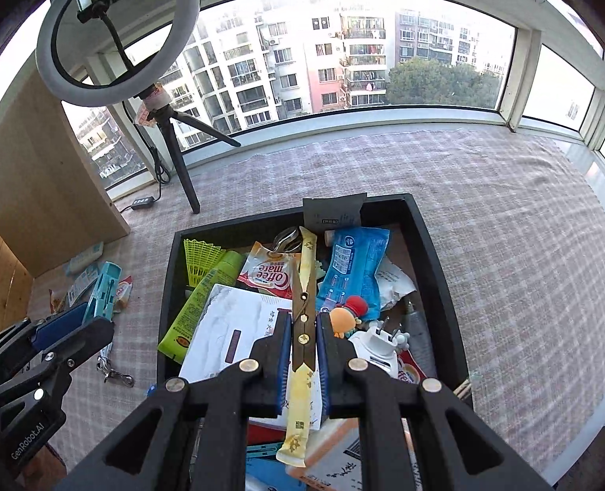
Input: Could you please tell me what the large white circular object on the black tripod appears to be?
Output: It appears to be a ring light.
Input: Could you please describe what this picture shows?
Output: A black robotic gripper holds a slim yellow packet above a black tray of assorted items on a cloth-covered surface, with a ring light on a tripod and apartment buildings visible through the windows behind.
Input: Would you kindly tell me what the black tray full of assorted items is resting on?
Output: The black tray is resting on a surface covered with a greyish checked cloth.
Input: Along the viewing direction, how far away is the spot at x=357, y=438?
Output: 0.119 metres
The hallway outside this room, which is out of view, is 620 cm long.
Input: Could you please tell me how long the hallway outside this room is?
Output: The hallway is 620 cm long.
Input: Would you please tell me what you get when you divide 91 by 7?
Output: Dividing 91 by 7 gives 13.
